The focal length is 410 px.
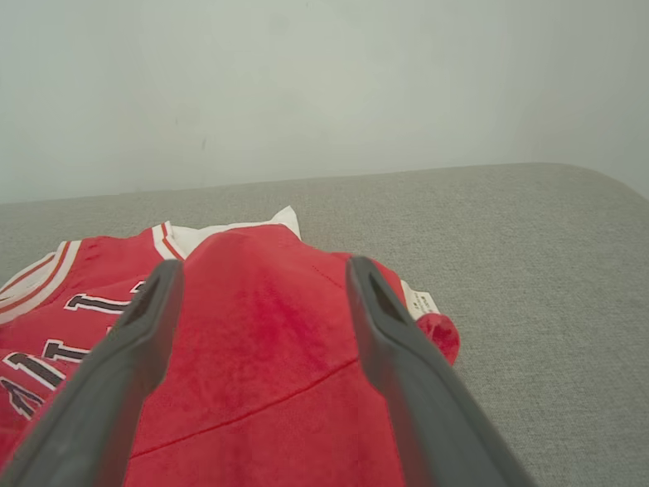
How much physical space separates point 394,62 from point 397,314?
534 millimetres

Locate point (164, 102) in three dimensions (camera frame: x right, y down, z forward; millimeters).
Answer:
(-224, -199, 555)

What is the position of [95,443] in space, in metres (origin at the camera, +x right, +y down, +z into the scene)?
(-0.036, 0.031, 0.058)

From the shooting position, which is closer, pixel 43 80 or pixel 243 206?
pixel 243 206

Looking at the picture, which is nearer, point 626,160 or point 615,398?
point 615,398

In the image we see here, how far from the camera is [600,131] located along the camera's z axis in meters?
0.626

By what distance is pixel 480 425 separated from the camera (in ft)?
0.217

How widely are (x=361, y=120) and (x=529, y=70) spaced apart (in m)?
0.227

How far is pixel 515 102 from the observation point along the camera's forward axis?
0.595 meters

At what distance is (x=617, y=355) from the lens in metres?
0.253

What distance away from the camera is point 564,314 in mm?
280

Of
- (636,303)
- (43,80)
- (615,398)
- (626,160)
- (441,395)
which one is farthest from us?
(626,160)

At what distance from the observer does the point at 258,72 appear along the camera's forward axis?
54.6 cm

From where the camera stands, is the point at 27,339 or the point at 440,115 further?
the point at 440,115

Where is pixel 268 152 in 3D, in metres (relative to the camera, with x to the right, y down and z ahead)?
(-0.084, -0.137, 0.606)

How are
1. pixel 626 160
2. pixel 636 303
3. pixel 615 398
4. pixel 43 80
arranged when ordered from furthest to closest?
pixel 626 160 → pixel 43 80 → pixel 636 303 → pixel 615 398

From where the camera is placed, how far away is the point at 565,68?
0.576 meters

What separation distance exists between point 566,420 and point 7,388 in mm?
314

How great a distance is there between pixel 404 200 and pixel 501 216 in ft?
0.283

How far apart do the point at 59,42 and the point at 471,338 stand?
1.966 feet

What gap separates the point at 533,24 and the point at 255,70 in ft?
1.175

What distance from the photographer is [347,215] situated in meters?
0.387

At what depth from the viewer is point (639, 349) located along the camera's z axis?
257mm
